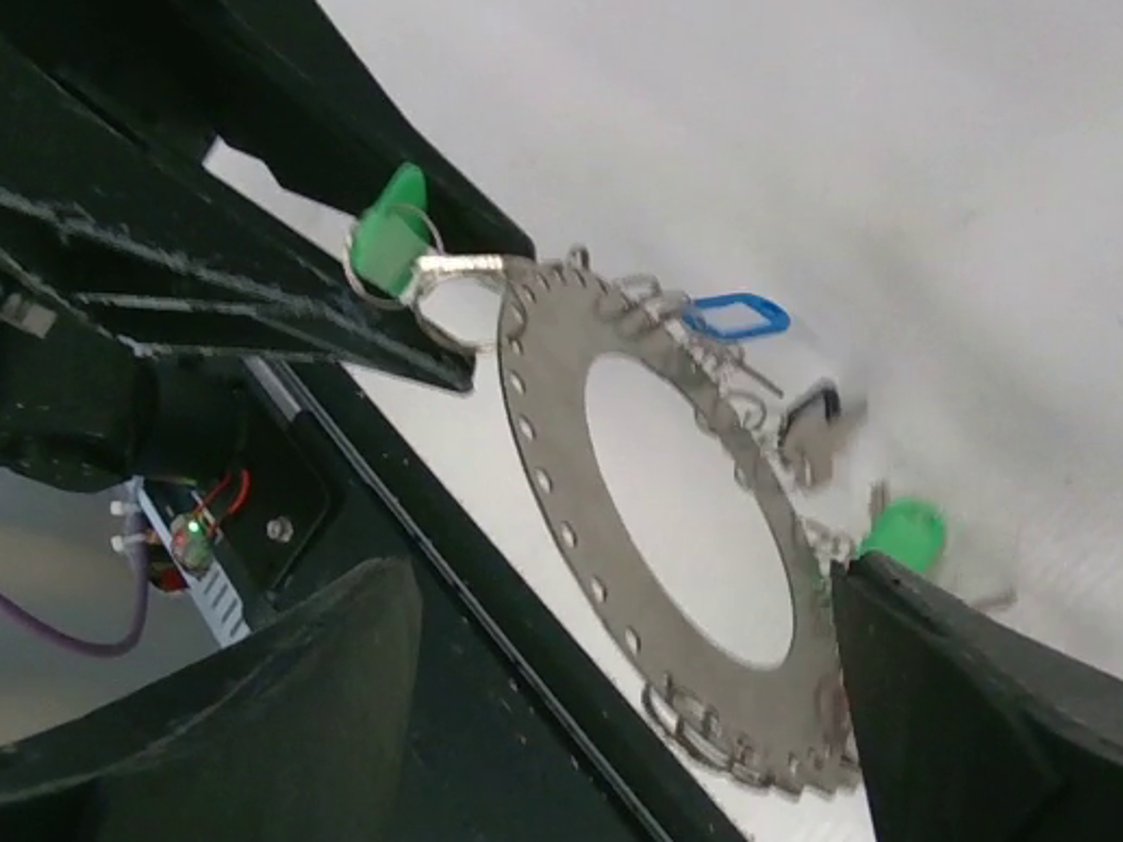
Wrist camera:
* **distance from camera to the green tag seen at [389, 246]:** 17.4 cm
* **true width of the green tag seen at [389, 246]:** 1.3 cm
